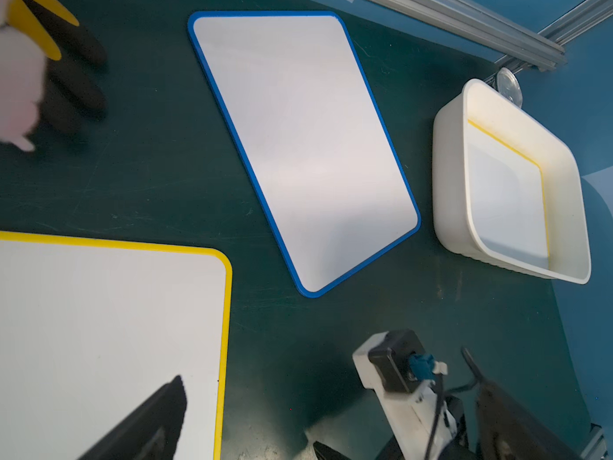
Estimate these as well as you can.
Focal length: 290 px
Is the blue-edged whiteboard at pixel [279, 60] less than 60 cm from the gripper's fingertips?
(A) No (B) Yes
B

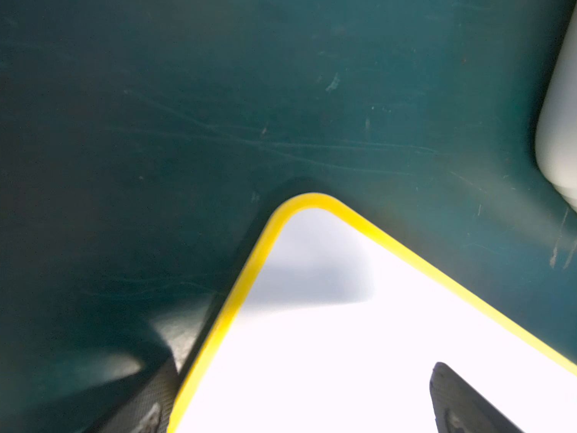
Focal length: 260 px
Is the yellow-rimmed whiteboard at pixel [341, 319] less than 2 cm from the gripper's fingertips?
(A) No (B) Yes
A

